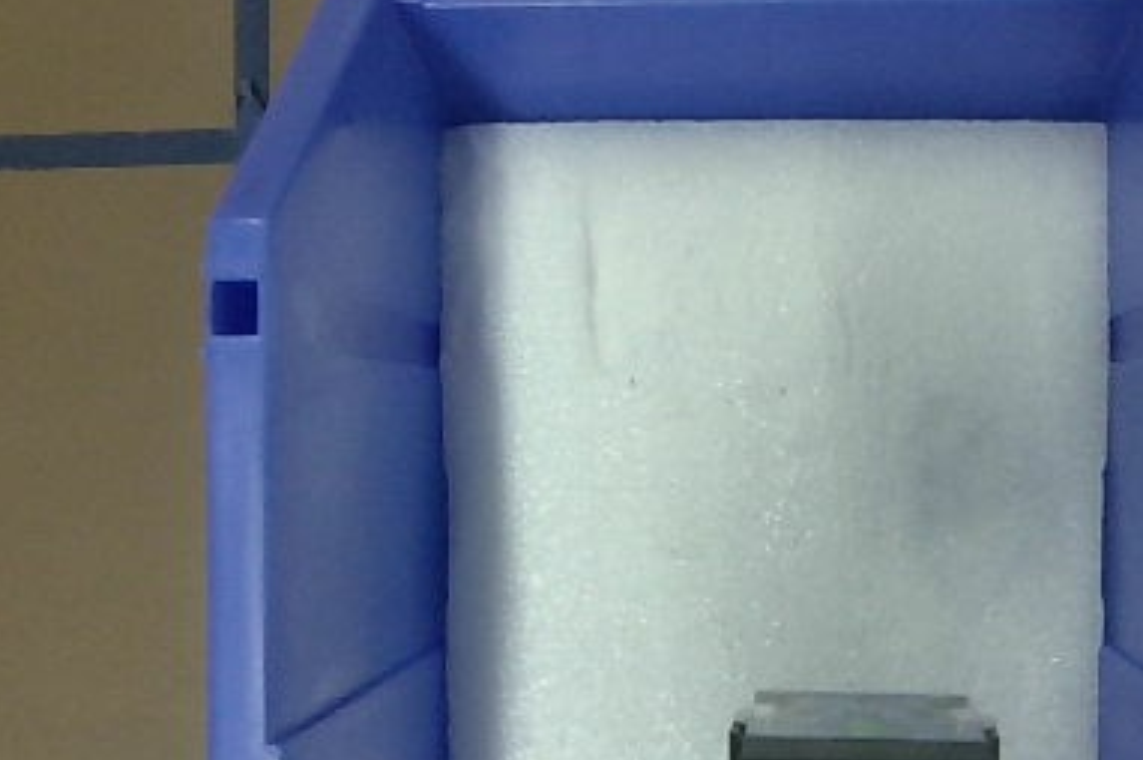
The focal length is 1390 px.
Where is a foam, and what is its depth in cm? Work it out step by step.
Position in the image: (779, 369)
Edges: (453, 565), (1099, 565)
Size in the image = 1099 - 453 = 646 px
Real size: about 16.6 cm
Depth = focal length * real size / size in the image = 1390 * 16.6 / 646 = 35.7 cm
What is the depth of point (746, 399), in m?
0.357
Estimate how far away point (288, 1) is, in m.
0.391
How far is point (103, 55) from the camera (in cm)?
39.2
